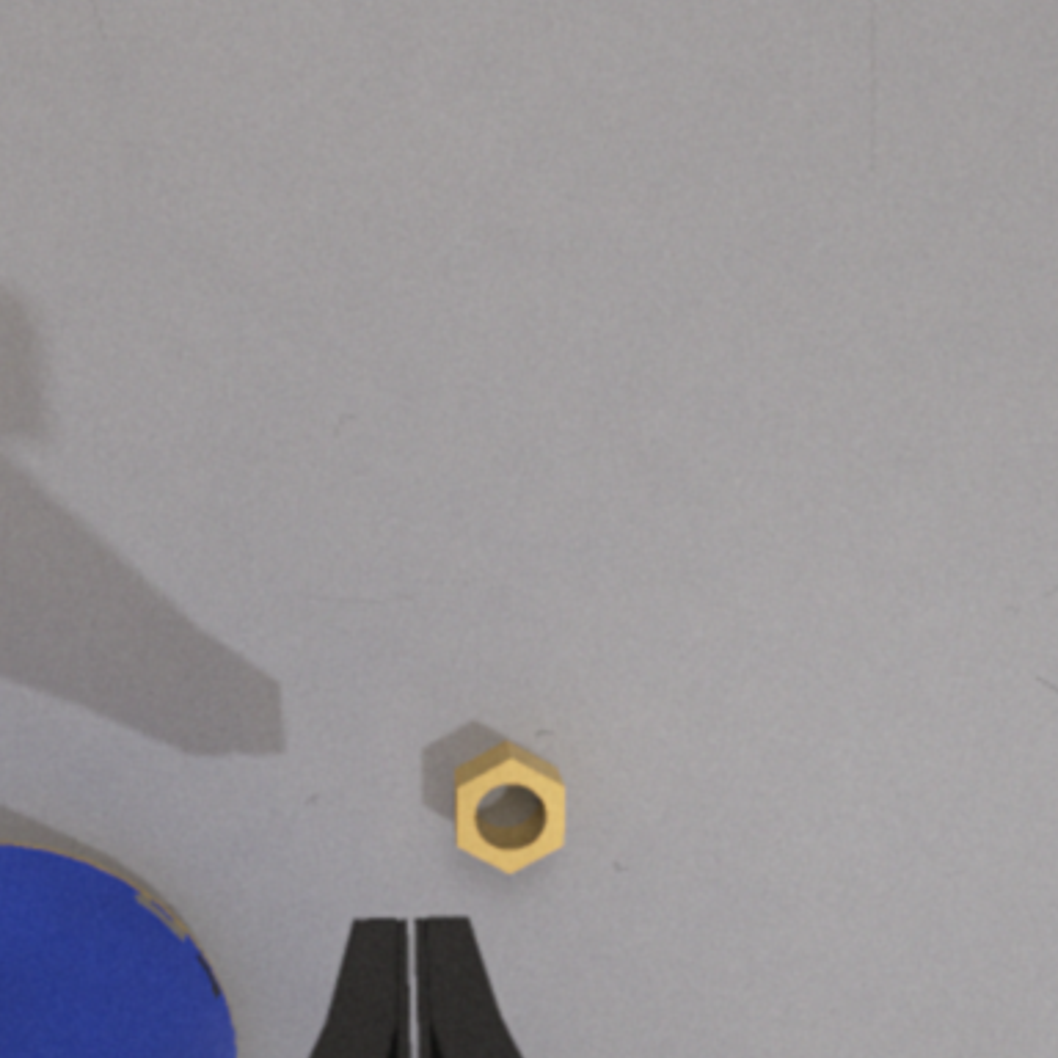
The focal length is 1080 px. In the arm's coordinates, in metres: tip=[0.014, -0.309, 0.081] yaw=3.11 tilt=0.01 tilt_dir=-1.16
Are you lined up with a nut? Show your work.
Nut: pixel (522, 836)
Going straight down, the gripper lands at: (409, 816)
Gap right in the picture ≈ 0.017 m
Gap up in the picture ≈ -0.001 m
Picture right, in the arm's axes = (cos(yaw), sin(yaw)) = (cos(3.11), sin(3.11)) = (-1.000, 0.032)
Picture up, in the arm's axes = (-sin(yaw), cos(yaw)) = (-0.032, -1.000)
Move = gap right × picture right + gap up × picture up = 0.017 × (-1.000, 0.032) + (-0.001) × (-0.032, -1.000) = (-0.017, 0.002) m
New position = tip + move = (0.014, -0.309) + (-0.017, 0.002) = (-0.003, -0.307) m
Length of the move = √((-0.017)² + 0.002²) = 0.017 m
Lined up (within 0.02 m)? 0.017 < 0.02, so yes
